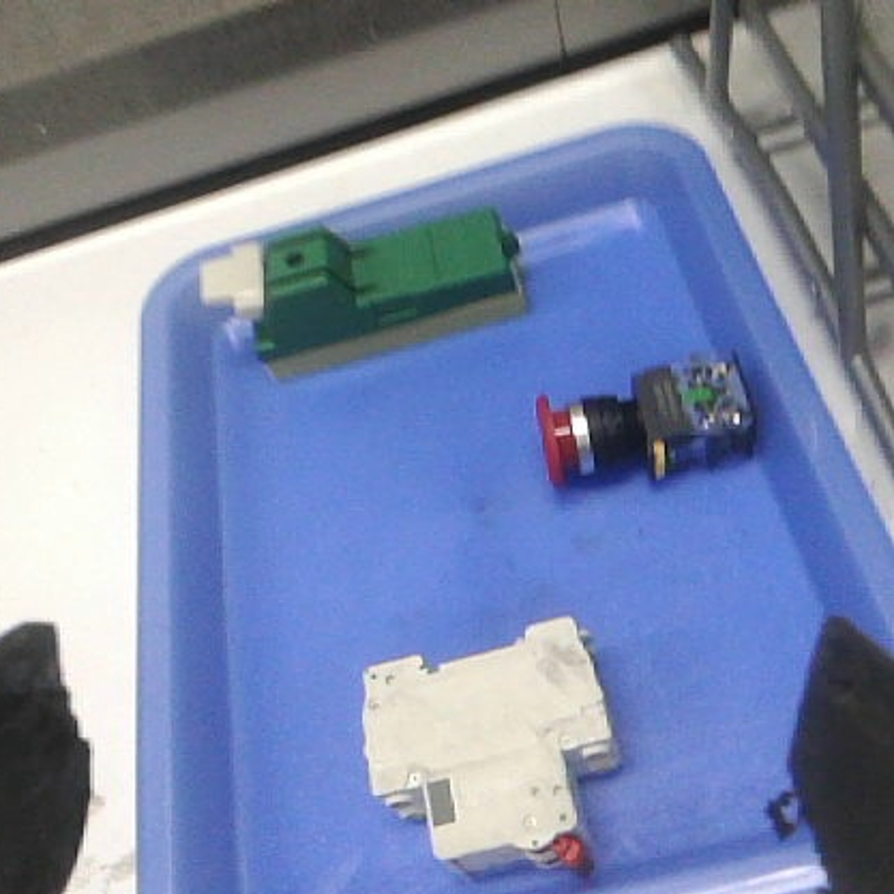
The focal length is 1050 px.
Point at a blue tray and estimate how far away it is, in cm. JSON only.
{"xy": [344, 519], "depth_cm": 42.1}
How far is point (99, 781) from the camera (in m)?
0.390
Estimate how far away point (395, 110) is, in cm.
53.6
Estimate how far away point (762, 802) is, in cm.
32.8
